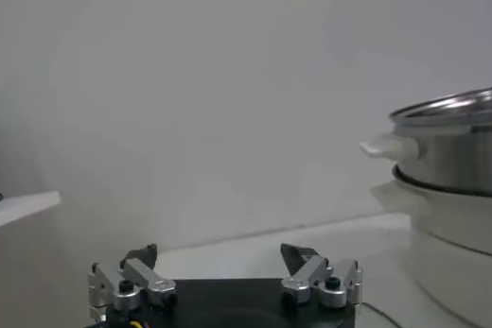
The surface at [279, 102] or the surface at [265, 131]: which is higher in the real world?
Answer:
the surface at [279, 102]
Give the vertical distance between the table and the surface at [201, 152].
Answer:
7.9 inches
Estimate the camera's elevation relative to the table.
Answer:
10.3 inches
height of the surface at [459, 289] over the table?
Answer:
1.8 inches
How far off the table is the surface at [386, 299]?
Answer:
0.0 inches
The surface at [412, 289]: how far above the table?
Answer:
0.0 inches
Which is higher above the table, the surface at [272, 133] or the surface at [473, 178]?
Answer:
the surface at [272, 133]
